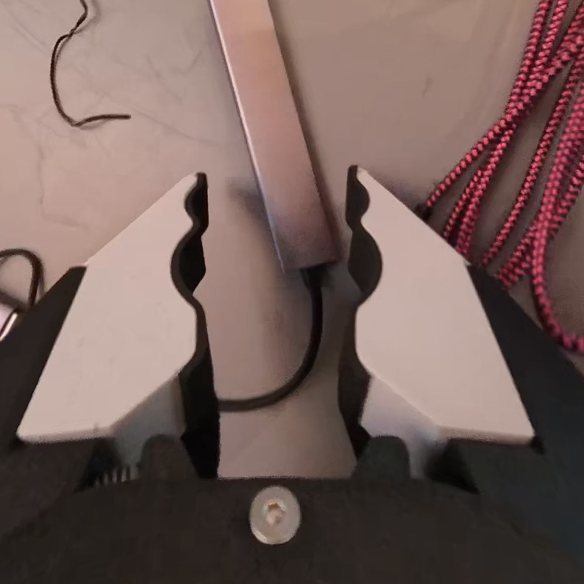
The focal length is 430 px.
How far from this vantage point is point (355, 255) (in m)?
0.106

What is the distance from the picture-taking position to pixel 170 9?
14.6cm

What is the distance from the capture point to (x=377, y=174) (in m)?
0.153

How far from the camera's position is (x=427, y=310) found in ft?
0.276

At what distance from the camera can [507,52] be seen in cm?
13.8

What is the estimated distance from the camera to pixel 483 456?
65mm

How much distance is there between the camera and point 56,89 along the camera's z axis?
6.24 inches

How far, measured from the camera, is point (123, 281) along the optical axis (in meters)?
0.088

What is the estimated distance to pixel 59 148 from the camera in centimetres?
16.4
